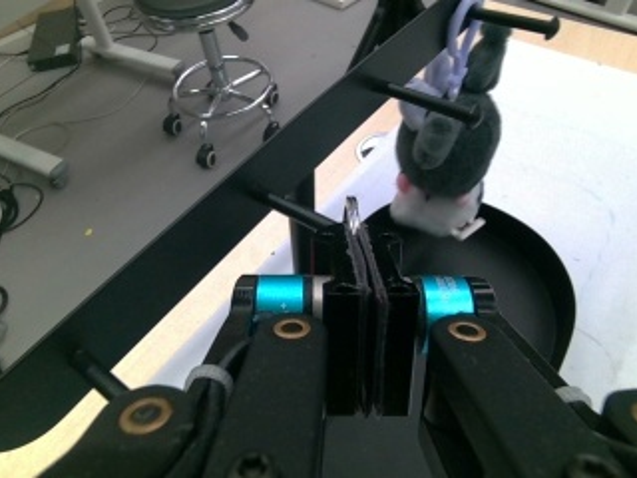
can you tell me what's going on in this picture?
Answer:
a black robot gripper with teal parts is in front of a black rack with pegs, with a grey plush hanging near a round black dish and a wheeled stool on the floor behind.
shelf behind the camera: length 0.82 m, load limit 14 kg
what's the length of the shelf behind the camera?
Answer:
0.82 m
Is the grey plush toy near (446, 150) nearer to the point the photo was taken from than the black crossbar near (217, 226)?
Answer:
No.
Estimate the camera's range to the black oval tray near (540, 285).
Answer:
309 mm.
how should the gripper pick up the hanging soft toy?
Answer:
grip it gently around its soft body and ease its loop off the peg without yanking.
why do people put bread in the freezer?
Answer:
freezing slows mold and staling, so the bread keeps for longer.
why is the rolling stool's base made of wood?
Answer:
it isn't wood, the stool's base looks like shiny chrome metal.
